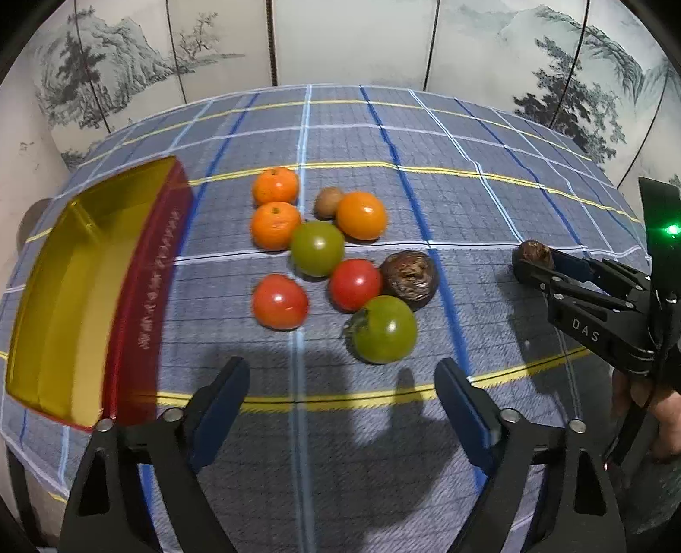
<question>What's the distance from my viewpoint to the point at (297, 373)? Reply in plain English.</question>
<answer>Roughly 0.145 metres.</answer>
<question>Which one is less deep in the scene, the point at (480, 146) or the point at (357, 343)? Reply in plain English.</question>
<answer>The point at (357, 343), by the look of it.</answer>
<question>Is the point at (128, 378) more in the foreground than the point at (407, 163)? Write 1 for yes and 0 for no.</question>
<answer>1</answer>
<question>distance from camera to the point at (252, 392)? Reply in plain English.</question>
<answer>0.138 metres.</answer>
<question>Could you estimate how far the point at (290, 275) is from the camera? Reply in plain English.</question>
<answer>That's 0.183 metres.</answer>
